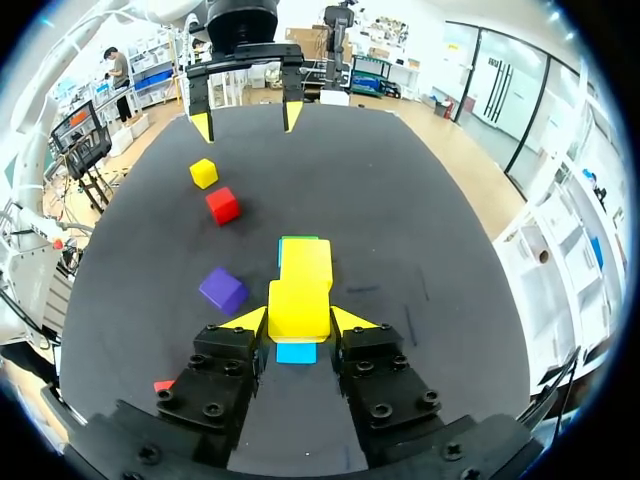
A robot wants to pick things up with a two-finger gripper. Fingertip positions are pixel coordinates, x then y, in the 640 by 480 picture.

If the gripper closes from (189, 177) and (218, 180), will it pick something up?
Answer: Yes

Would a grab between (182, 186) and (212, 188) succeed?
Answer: No

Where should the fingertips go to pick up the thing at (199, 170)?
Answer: [[187, 184], [222, 170]]

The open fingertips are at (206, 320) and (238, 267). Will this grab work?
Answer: Yes

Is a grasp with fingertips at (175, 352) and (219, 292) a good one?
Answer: No

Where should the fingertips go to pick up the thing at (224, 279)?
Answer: [[201, 324], [251, 267]]

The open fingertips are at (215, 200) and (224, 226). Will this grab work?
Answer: Yes

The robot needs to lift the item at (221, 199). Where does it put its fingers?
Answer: [[205, 220], [242, 201]]

